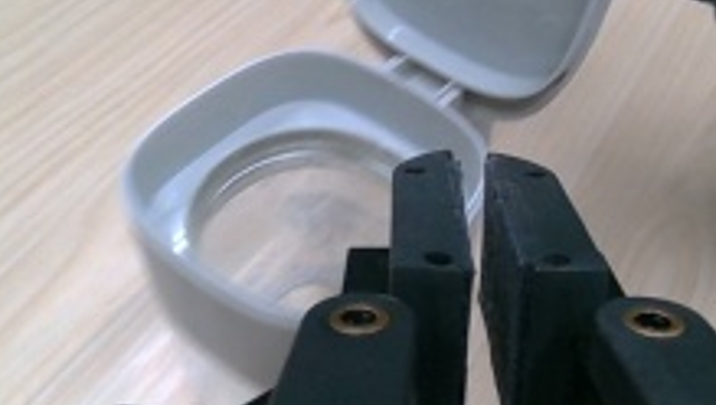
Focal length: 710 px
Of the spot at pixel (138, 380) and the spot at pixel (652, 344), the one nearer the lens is the spot at pixel (652, 344).
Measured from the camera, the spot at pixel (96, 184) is 0.299 meters away.
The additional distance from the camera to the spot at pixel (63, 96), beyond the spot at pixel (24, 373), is 0.088 meters.
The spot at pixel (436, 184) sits 0.107 meters from the camera.
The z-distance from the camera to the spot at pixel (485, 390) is 0.240 meters.
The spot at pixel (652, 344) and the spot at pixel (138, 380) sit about 0.208 meters from each other.
